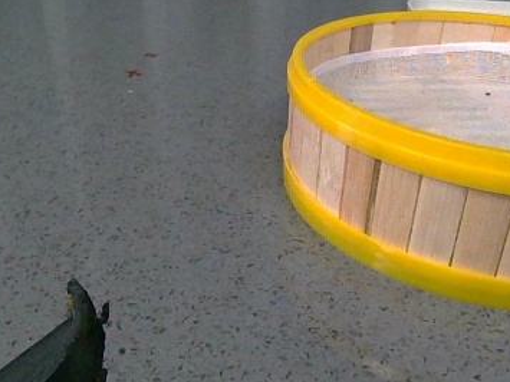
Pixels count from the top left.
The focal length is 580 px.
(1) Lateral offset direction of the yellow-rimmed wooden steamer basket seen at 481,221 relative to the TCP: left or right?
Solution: right
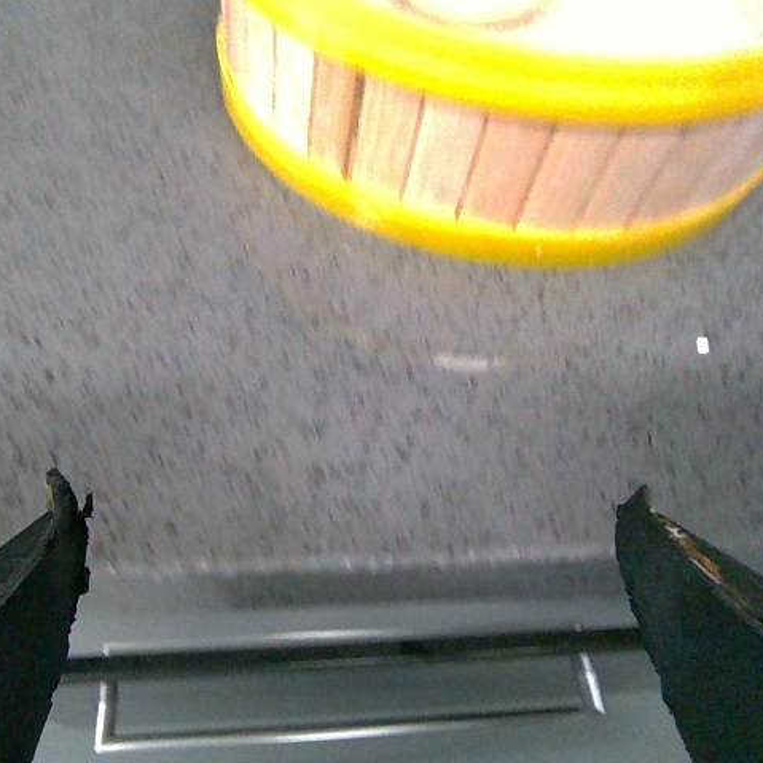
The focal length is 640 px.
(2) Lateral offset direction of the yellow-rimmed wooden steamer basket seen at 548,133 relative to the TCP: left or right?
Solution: right
